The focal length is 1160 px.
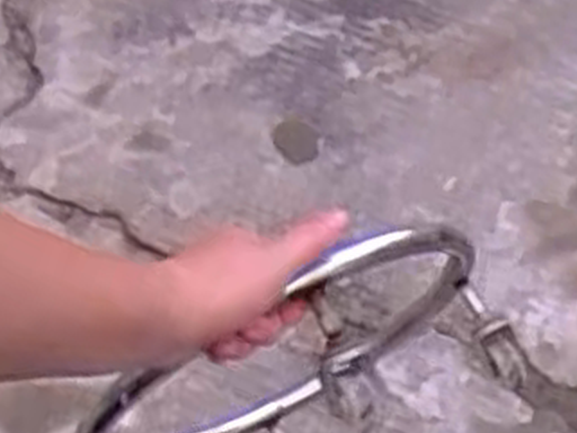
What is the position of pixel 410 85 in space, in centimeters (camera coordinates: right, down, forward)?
(17.4, -18.7, 163.9)

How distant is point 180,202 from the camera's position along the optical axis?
4.965 ft

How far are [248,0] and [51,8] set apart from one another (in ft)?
0.927

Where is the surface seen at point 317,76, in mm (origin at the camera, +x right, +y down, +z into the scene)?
(41, -199, 1647)

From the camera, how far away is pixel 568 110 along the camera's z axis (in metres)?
1.631

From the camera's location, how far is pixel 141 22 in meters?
1.687

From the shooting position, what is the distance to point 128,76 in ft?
5.356

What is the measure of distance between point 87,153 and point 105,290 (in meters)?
1.065

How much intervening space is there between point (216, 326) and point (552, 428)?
2.893 ft

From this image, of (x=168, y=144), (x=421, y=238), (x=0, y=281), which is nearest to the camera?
(x=0, y=281)

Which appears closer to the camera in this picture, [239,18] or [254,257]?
[254,257]

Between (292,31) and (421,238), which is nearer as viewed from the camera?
(421,238)

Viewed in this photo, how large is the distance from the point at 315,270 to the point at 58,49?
1.074 meters

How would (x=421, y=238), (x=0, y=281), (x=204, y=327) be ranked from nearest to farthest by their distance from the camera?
(x=0, y=281)
(x=204, y=327)
(x=421, y=238)

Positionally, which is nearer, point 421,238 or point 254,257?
point 254,257

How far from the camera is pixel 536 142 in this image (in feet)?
5.274

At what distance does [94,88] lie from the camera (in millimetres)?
1622

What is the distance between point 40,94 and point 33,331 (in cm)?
116.0

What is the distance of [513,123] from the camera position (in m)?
1.624

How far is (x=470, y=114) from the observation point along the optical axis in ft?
5.343

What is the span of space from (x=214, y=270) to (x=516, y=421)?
866mm

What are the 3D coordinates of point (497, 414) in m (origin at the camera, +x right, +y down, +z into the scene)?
(0.251, 0.238, 1.378)

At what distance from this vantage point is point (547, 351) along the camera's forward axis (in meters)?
1.434
